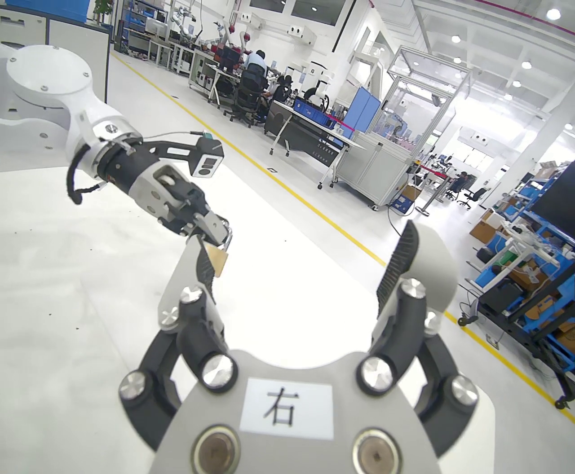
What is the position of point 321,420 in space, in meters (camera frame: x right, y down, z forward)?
(0.007, 0.045, 0.047)

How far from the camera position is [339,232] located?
2.214 meters

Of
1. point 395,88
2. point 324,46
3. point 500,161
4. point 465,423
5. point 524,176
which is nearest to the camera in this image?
point 465,423

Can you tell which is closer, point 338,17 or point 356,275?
point 356,275

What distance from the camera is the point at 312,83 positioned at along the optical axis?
12.094 ft

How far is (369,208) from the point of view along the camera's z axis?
10.143 feet

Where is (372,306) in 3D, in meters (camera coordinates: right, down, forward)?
(0.192, 0.186, 0.488)

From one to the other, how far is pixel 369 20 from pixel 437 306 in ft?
24.768

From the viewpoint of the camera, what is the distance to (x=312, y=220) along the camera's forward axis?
7.324ft

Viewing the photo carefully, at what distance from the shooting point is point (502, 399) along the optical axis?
124.3cm

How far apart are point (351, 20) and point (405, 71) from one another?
3606 millimetres

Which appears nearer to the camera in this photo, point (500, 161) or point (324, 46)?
point (500, 161)

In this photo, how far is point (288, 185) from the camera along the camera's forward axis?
2701 millimetres

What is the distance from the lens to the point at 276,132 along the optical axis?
3.908 metres

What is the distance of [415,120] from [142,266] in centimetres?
350.9

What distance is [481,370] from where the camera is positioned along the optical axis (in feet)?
4.548

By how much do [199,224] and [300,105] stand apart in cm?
321.0

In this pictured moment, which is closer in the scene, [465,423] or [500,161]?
[465,423]

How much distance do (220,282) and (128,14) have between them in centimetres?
692.0

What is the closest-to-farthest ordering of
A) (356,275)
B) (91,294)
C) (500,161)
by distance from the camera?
(91,294)
(356,275)
(500,161)

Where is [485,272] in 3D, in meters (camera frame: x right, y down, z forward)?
(2.222, 0.538, 2.318)

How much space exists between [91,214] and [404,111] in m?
3.497

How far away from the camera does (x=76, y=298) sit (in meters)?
0.282
